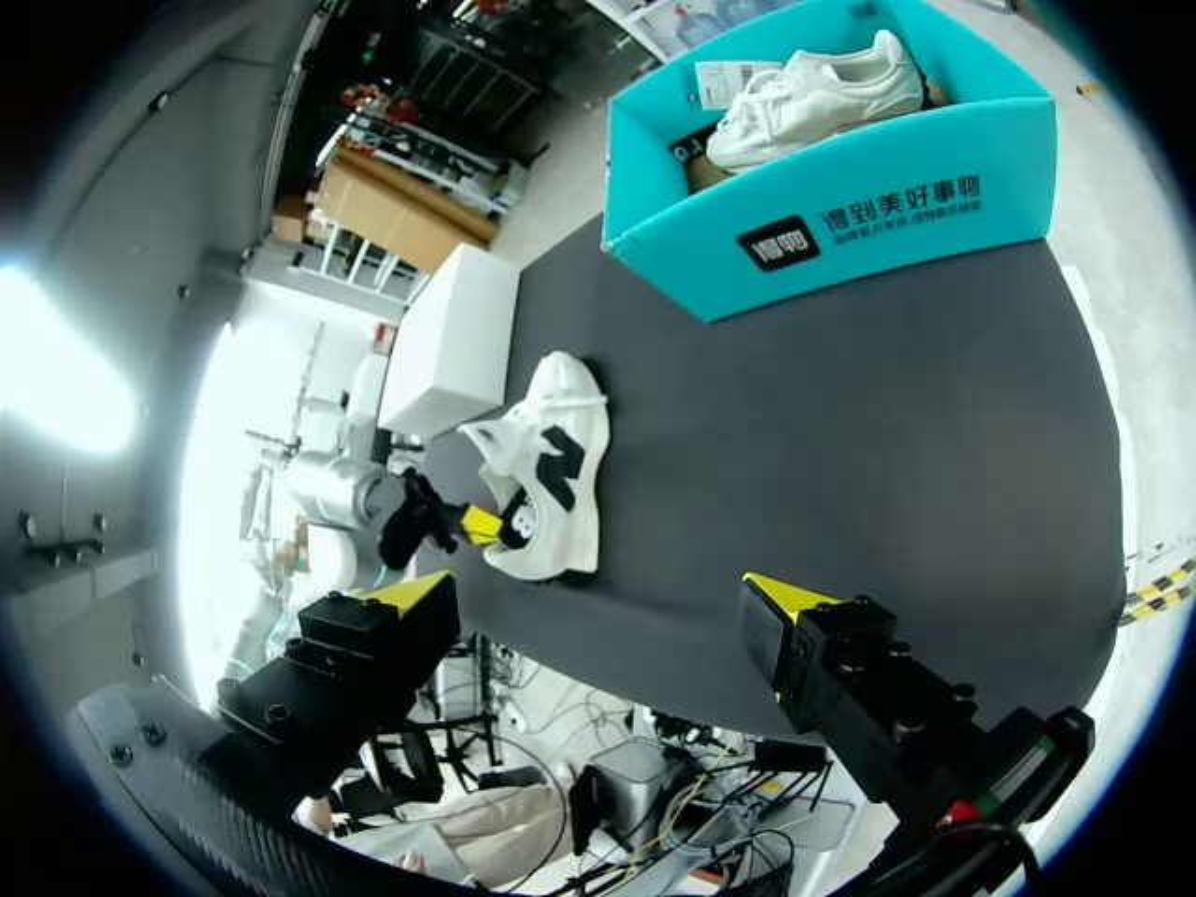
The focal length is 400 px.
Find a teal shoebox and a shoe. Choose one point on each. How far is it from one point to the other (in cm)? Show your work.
Teal shoebox: pixel (808, 200), depth ≈ 21.1 cm
Shoe: pixel (542, 449), depth ≈ 43.9 cm
Gap in the image plane ≈ 27.4 cm
Depth gap = 43.9 - 21.1 = 22.8 cm
Total distance = √(gap in the image plane² + depth gap²) = √(27.4² + 22.8²) = 35.6 cm
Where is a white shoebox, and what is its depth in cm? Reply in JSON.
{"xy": [445, 374], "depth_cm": 60.6}
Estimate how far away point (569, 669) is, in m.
0.446
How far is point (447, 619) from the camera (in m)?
0.101
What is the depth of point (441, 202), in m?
2.758
